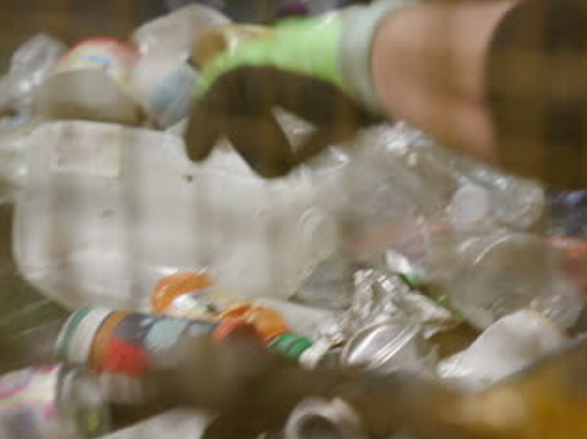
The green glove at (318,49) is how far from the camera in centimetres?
130 centimetres
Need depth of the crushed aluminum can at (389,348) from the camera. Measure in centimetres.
155 centimetres
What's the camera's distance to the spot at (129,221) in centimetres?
162 centimetres
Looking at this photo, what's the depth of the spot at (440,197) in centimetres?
167 centimetres
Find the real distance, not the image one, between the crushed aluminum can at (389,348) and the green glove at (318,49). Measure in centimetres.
36 centimetres
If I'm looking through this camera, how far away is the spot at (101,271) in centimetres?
161 centimetres
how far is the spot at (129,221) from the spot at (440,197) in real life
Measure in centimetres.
30 centimetres
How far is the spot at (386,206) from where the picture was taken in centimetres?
160 centimetres
